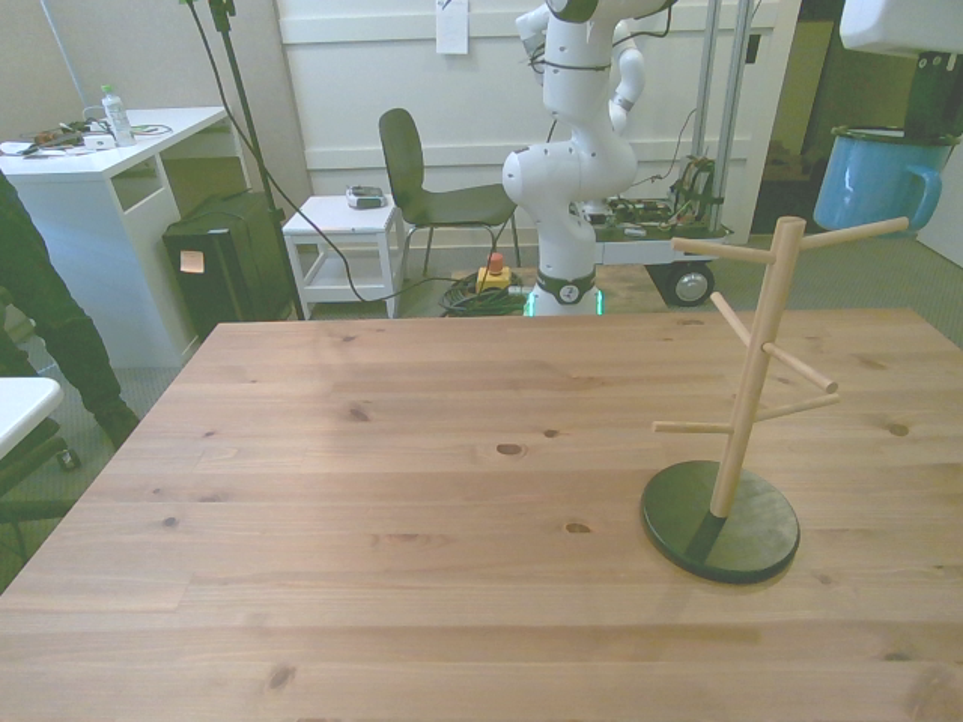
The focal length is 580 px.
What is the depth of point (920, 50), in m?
0.467
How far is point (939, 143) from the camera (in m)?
0.473
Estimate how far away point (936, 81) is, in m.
0.457
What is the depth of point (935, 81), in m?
0.458
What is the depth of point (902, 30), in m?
0.428
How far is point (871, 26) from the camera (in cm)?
42.5
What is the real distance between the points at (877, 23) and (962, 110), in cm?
11.7
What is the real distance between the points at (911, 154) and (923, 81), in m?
0.055
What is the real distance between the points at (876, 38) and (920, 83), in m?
0.077
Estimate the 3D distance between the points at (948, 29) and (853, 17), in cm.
7.0
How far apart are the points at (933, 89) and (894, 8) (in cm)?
8.2
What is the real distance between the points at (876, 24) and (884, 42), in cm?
2.2
